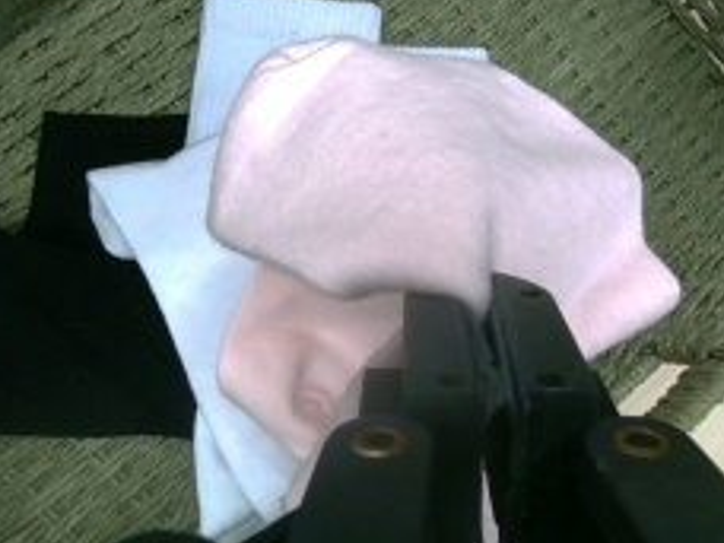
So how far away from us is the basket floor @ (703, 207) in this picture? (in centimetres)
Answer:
Approximately 31.3 centimetres
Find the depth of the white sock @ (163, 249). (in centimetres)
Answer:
Approximately 25.1 centimetres
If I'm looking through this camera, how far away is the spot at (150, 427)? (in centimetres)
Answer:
Approximately 26.2 centimetres
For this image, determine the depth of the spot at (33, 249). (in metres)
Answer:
Approximately 0.240 metres
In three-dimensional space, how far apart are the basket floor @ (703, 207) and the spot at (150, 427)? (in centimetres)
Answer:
Approximately 25.9 centimetres
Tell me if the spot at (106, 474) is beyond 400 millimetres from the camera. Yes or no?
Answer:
No
